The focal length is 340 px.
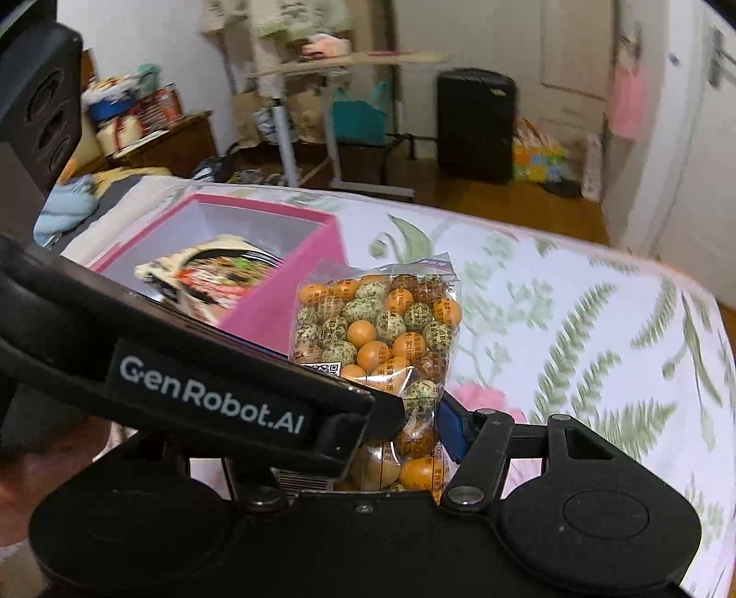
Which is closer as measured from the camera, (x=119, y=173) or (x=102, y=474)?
(x=102, y=474)

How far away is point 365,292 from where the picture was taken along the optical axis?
7.02 inches

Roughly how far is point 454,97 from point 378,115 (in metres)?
0.37

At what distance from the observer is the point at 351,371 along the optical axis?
14.5 cm

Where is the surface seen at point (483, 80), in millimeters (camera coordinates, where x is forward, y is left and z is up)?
(1104, -503, 1006)

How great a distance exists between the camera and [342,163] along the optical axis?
4.823ft

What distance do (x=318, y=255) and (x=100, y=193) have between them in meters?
1.05

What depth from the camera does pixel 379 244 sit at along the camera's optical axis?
0.47 m

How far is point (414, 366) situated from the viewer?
0.14 metres

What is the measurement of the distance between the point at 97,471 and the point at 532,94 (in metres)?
1.85

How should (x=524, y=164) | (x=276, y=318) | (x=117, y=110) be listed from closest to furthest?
(x=276, y=318) < (x=117, y=110) < (x=524, y=164)

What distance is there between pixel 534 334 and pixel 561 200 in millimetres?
1407

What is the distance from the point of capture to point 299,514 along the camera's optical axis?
53 millimetres

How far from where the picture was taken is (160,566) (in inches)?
1.32

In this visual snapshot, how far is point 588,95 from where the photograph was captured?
3.614ft

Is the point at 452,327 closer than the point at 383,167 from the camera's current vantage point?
Yes

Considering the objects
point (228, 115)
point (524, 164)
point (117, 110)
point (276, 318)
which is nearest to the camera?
point (276, 318)

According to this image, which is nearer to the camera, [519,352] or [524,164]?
[519,352]

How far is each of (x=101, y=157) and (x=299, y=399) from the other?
1524 mm

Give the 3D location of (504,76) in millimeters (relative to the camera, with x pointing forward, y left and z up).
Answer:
(1124, -623, 1078)

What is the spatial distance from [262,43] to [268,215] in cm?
126.1

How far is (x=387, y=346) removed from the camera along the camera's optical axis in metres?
0.16

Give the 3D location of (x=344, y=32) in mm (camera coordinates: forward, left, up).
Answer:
(1244, 96, 1432)
